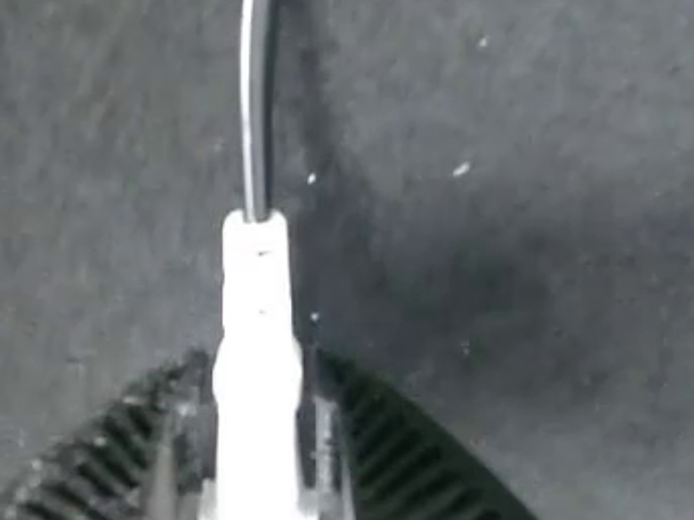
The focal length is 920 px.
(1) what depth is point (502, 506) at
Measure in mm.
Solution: 100mm
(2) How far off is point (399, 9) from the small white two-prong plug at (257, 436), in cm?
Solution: 6cm
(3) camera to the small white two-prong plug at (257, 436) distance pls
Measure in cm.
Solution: 12cm
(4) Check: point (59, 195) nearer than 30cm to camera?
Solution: yes
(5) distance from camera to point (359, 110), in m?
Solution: 0.11m
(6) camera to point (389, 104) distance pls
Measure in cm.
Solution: 11cm
